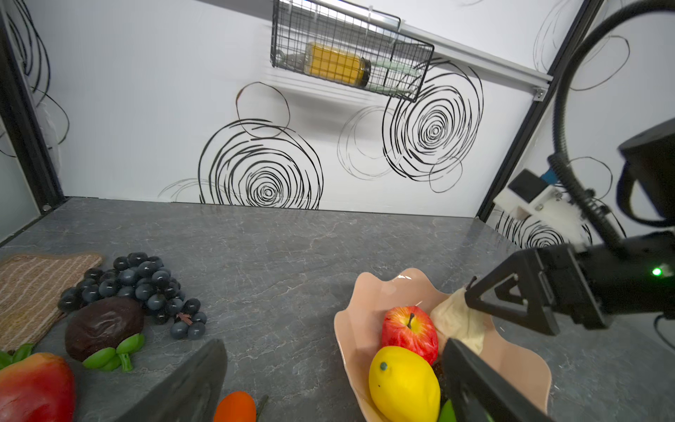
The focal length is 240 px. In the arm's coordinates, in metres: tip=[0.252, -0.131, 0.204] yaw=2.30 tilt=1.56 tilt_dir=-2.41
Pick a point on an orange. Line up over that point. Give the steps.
Orange: at (235, 405)
Going straight down, the gripper lands: below the image
Gap right in the image ≈ -0.055 m
Gap up in the image ≈ 0.057 m
Image right, in the arm's axes = (cos(yaw), sin(yaw)) = (cos(2.30), sin(2.30)) = (-0.666, 0.746)
Image up, in the arm's axes = (-sin(yaw), cos(yaw)) = (-0.746, -0.666)
Move = gap right × image right + gap up × image up = -0.055 × (-0.666, 0.746) + 0.057 × (-0.746, -0.666) = (-0.006, -0.079) m
Target = tip + move = (0.252, -0.131) + (-0.006, -0.079) = (0.246, -0.210) m
Distance to move = √((-0.006)² + (-0.079)²) = 0.079 m
Lined up to begin with (within 0.02 m)? 0.079 ≥ 0.02, so no
